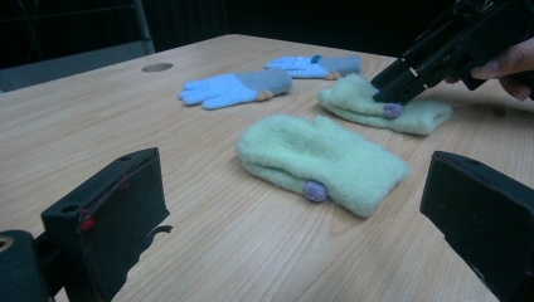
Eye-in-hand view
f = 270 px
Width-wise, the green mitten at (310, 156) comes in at 10.6 cm.
